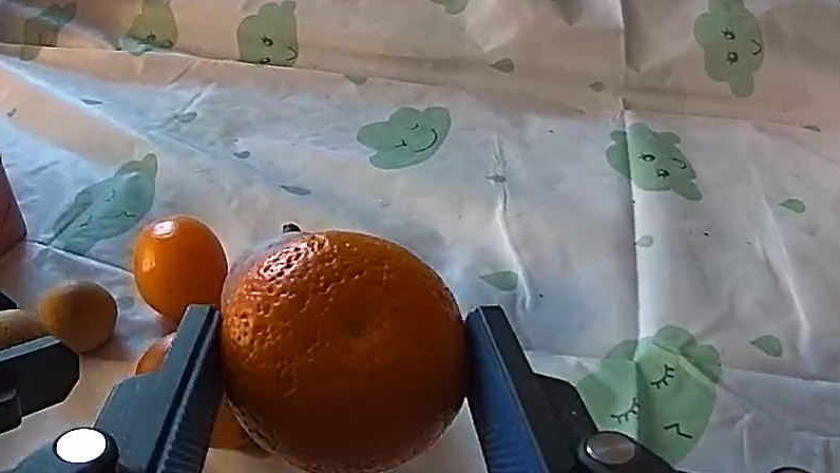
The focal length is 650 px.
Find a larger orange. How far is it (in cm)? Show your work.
Pixel: (341, 333)
Edge pixels: (221, 353), (465, 353)
Apparent span = 465 - 221 = 244 px
True span: about 4.2 cm
Distance = focal length * true span / apparent span = 650 * 4.2 / 244 = 11.2 cm
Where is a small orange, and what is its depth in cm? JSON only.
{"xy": [176, 257], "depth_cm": 21.7}
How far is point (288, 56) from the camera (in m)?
0.406
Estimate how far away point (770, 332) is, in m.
0.189
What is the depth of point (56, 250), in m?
0.262
